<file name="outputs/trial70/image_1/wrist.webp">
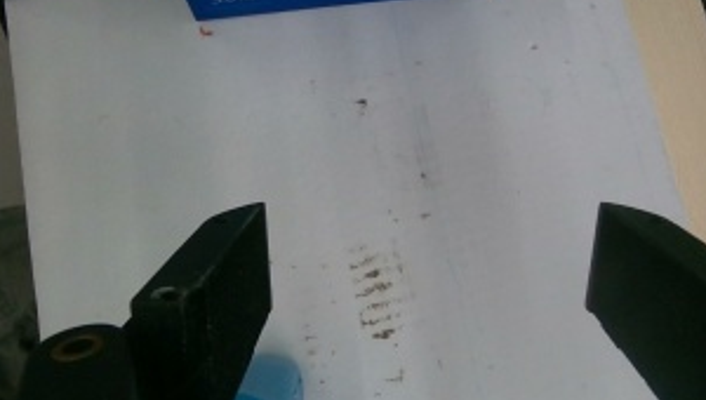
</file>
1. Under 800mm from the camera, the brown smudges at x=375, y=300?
Yes
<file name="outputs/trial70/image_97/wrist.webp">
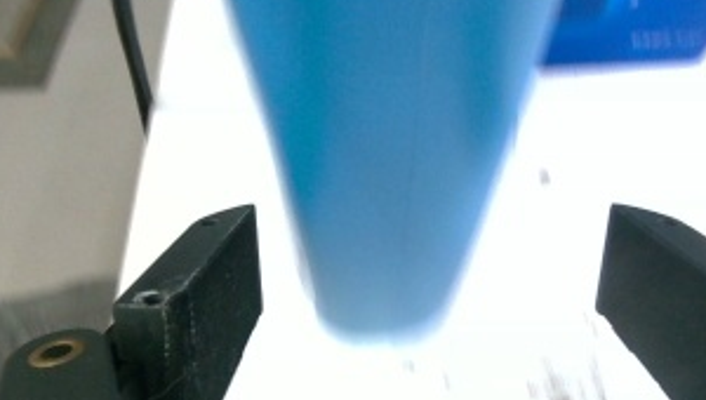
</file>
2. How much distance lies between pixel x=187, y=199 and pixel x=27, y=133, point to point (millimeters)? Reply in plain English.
Measured in 3D, the distance from pixel x=187, y=199 to pixel x=27, y=133 is 1106mm.
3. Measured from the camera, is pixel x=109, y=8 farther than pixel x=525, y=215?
Yes
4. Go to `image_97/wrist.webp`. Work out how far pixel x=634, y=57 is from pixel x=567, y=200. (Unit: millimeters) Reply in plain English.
The actual distance between pixel x=634, y=57 and pixel x=567, y=200 is close to 122mm.
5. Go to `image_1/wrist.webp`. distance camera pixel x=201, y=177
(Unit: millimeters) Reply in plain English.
Seen from the camera, pixel x=201, y=177 lies at a depth of 393mm.
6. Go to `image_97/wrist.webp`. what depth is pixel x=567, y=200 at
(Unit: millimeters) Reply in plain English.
The picture puts pixel x=567, y=200 at a depth of 302mm.
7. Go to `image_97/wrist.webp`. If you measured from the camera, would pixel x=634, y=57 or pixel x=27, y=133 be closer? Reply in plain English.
In the comparison between pixel x=634, y=57 and pixel x=27, y=133, the closer to the camera is pixel x=634, y=57.
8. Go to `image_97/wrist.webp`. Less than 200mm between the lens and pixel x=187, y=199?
No
